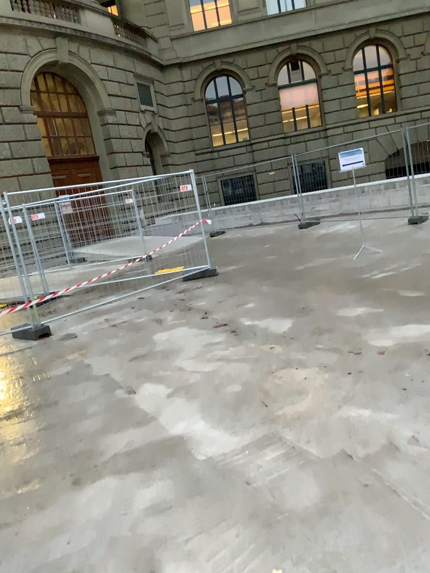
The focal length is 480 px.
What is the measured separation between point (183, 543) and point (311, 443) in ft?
3.10

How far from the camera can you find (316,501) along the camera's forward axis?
2.16m

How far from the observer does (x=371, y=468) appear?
233 centimetres

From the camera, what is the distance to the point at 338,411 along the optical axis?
9.71 ft

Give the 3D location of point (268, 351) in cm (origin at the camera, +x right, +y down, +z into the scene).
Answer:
(49, 64, 429)

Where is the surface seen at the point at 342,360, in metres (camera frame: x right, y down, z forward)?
(1.02, 0.64, 3.77)

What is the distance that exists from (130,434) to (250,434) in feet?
2.73

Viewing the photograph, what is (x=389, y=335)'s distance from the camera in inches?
160

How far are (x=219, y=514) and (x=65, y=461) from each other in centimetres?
122

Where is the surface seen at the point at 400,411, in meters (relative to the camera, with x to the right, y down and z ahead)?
(1.10, 0.77, 2.80)

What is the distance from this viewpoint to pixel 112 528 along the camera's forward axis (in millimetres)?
2223

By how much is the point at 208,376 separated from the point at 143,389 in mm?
542

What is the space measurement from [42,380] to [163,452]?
216 centimetres

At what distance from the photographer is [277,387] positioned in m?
3.49

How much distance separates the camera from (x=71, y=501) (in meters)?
2.50

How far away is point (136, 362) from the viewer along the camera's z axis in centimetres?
458

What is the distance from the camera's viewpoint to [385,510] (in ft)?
6.64
